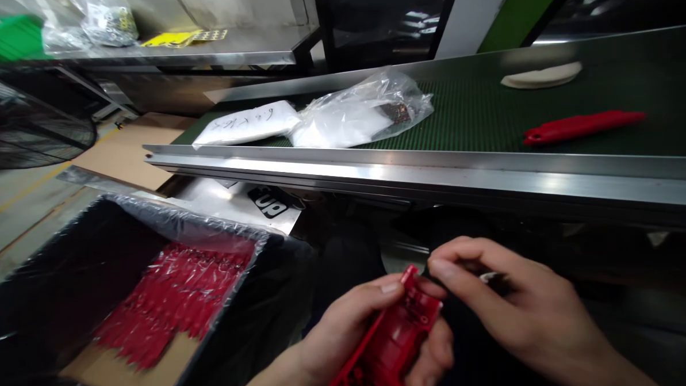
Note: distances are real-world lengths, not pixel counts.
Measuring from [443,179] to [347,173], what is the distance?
0.13 m

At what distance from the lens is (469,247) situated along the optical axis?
13.8 cm

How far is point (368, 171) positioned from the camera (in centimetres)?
27.4

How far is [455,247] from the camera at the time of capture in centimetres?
14.3

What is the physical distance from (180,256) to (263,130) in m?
0.62

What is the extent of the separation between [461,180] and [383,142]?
0.15 metres

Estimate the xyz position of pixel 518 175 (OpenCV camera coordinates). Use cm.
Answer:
(21.2, -2.9, 22.7)

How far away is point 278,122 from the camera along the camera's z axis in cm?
38.9

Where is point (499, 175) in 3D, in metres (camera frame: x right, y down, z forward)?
(0.194, -0.029, 0.232)

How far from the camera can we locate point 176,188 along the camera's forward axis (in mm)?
673

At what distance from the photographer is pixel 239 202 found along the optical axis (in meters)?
0.62

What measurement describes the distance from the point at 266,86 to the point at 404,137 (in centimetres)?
49.3

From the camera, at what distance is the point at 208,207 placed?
2.062 ft

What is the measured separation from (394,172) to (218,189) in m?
0.67

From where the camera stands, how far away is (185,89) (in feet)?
2.24

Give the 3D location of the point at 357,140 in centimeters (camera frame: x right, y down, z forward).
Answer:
(2.6, -12.4, 32.3)

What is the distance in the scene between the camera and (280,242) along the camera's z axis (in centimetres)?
38.4
